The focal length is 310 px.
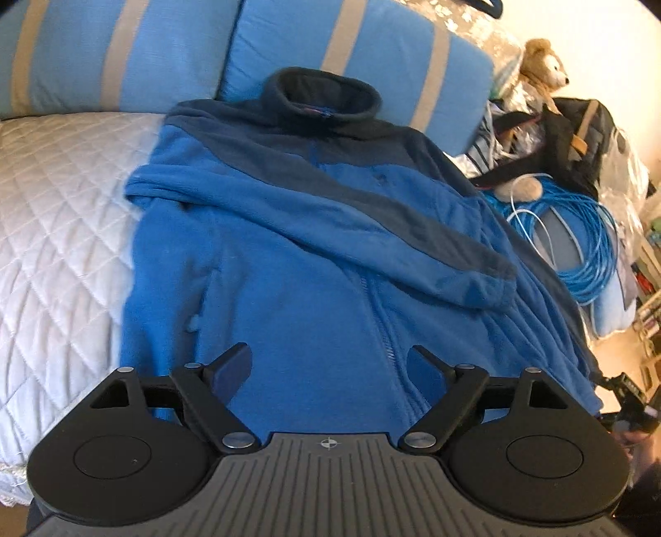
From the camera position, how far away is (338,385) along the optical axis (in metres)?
0.25

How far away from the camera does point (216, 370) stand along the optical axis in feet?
0.32

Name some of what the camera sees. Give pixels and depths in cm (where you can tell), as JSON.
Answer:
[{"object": "dark bag", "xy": [578, 136]}, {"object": "white quilted bed cover", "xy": [54, 231]}, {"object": "navy collar", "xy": [326, 96], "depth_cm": 48.6}, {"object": "teddy bear", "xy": [541, 62], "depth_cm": 64.9}]

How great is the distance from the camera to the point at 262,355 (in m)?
0.24

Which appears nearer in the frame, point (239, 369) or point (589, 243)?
point (239, 369)

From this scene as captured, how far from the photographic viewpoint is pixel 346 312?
0.29 m

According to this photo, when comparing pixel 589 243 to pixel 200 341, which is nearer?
pixel 200 341

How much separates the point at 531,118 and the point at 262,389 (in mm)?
821

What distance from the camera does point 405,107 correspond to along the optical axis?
0.55 metres

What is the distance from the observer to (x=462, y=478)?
0.05 meters

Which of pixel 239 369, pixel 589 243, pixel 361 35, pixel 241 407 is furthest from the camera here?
pixel 589 243

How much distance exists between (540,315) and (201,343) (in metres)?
0.51

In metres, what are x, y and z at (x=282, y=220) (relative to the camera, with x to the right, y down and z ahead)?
(-0.048, -0.058, 0.310)

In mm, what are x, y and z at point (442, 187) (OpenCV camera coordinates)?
(196, -153, 488)

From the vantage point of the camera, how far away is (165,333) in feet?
0.64

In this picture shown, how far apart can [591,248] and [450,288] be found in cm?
50.0

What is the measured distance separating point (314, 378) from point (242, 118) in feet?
1.36

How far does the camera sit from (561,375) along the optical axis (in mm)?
296
